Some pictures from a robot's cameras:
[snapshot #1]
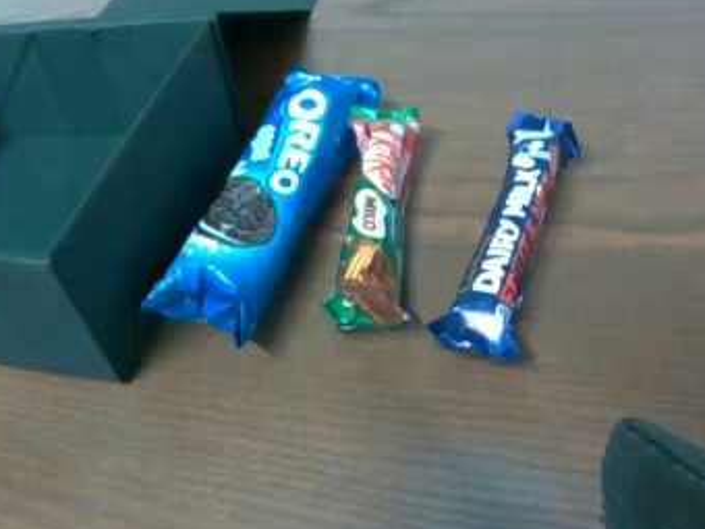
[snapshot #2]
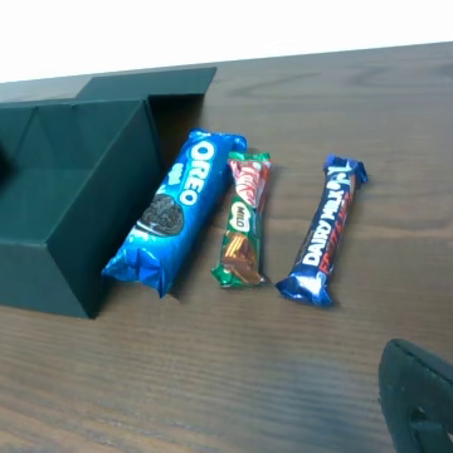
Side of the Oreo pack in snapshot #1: left.
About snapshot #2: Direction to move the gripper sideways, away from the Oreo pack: right.
